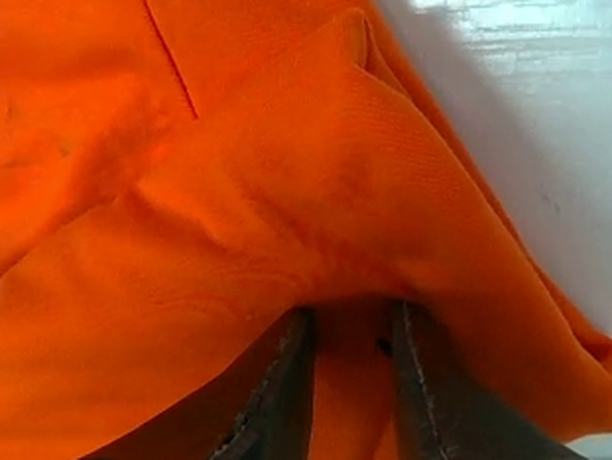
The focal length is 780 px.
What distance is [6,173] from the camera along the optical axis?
189 mm

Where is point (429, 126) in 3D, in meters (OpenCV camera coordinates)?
(0.022, -0.018, 0.134)

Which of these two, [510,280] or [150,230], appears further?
[150,230]

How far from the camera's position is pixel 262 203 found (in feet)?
0.486

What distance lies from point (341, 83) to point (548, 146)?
0.040 metres

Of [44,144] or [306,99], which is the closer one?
[306,99]

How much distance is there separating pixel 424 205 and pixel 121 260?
6.6cm

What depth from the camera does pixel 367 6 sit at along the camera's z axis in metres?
0.145

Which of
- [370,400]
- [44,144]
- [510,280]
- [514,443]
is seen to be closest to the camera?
[514,443]

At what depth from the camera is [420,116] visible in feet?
0.440

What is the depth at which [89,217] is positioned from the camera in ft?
0.555

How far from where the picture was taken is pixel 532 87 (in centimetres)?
13.8

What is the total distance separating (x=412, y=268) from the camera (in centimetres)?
14.2

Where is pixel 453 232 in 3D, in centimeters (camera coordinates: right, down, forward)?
(2.6, 0.1, 13.6)

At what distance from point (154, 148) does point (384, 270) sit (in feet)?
0.198

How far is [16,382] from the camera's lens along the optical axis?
0.600 ft

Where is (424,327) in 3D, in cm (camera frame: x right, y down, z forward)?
(2.0, 1.6, 12.9)

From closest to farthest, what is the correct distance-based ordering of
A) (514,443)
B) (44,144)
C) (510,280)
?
(514,443)
(510,280)
(44,144)

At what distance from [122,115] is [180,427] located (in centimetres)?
9.8

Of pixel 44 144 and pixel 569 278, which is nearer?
pixel 569 278

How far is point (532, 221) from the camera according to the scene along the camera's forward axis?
0.145 meters

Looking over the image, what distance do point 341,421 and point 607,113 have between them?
0.262 feet

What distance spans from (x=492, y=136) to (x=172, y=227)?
0.215 ft
